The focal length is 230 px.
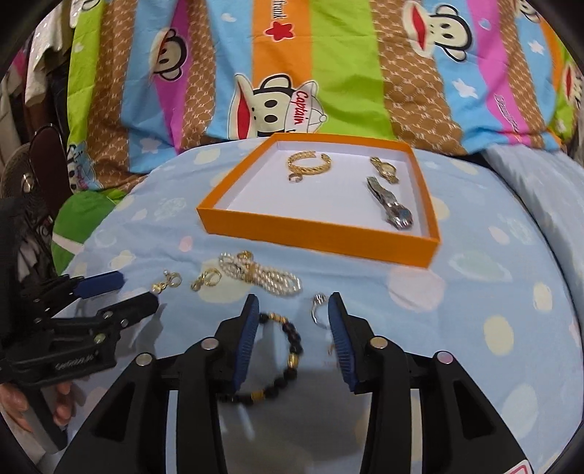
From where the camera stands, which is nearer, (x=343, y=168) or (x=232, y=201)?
(x=232, y=201)

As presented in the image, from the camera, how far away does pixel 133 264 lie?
0.20 m

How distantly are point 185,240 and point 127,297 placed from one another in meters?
0.09

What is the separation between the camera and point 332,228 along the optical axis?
163 mm

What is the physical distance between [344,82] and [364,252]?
1.276ft

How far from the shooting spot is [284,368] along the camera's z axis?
0.12 m

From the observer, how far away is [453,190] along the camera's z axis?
23.2cm

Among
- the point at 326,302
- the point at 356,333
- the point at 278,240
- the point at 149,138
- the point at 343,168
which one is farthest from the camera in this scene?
the point at 149,138

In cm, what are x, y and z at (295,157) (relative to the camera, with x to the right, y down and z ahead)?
(0.3, -12.6, 30.7)

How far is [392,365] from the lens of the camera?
6.3 centimetres

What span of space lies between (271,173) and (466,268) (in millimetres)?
252

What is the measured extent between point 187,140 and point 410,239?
565 millimetres

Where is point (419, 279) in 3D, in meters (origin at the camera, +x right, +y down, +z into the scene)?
(0.097, 0.026, 0.154)

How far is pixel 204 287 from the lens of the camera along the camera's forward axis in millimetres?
173

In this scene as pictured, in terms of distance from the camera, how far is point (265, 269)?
171 mm

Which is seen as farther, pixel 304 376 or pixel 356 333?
pixel 304 376

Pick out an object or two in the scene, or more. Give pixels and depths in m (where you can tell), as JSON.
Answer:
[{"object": "pearl bracelet", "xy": [263, 275]}, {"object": "black bead bracelet", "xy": [292, 346]}, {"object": "orange box", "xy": [317, 235], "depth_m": 0.172}, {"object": "gold bangle", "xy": [308, 164]}, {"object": "silver ring", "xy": [316, 310]}]

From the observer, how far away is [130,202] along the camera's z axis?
0.994 feet
